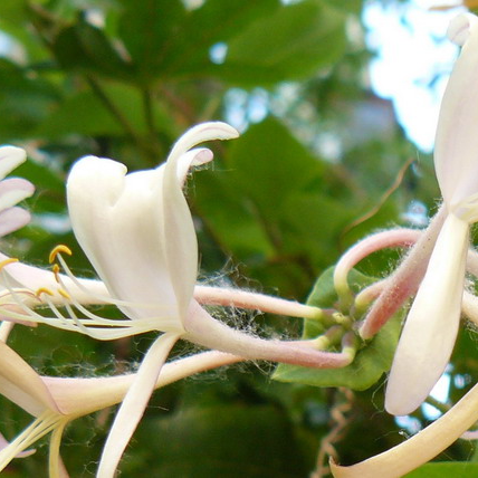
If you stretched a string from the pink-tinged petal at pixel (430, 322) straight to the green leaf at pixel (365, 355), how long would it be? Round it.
1 inch

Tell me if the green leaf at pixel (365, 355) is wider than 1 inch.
Nope

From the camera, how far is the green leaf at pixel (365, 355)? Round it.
6 inches

